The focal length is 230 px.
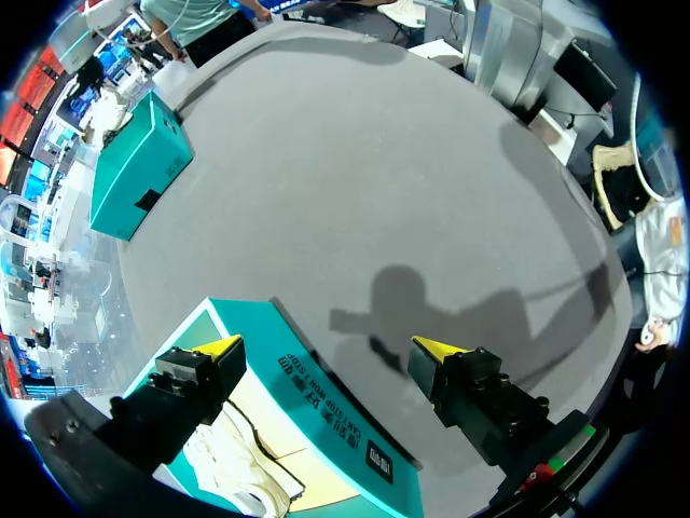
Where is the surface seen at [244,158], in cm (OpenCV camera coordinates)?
(-18.4, -19.6, 38.8)

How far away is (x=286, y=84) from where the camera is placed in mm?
420

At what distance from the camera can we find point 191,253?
0.37m

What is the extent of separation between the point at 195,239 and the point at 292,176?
8.60 inches

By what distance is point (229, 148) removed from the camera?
40.2 cm

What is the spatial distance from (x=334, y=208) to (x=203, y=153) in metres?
0.36

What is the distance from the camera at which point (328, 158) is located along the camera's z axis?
1.162 ft

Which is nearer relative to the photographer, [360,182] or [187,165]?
[360,182]

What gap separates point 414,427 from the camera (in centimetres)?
25.2

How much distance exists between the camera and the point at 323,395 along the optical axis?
23.4 cm

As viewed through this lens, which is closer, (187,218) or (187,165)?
(187,218)

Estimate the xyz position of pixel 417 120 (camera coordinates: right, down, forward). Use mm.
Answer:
(144, -251, 343)

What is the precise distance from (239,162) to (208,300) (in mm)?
311

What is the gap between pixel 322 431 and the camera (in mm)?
173

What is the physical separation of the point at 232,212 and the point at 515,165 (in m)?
0.52

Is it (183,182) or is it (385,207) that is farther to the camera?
(183,182)

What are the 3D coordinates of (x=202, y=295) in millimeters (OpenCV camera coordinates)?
(-239, 64, 346)

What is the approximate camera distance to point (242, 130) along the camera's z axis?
40.8 centimetres

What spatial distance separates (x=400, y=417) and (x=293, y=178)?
0.41m

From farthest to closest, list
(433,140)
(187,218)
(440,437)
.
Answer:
1. (187,218)
2. (433,140)
3. (440,437)

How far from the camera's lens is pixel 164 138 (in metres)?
0.32

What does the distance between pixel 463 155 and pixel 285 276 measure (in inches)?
13.79

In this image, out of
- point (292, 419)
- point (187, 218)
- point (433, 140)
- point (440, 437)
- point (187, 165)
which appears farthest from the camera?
point (187, 165)
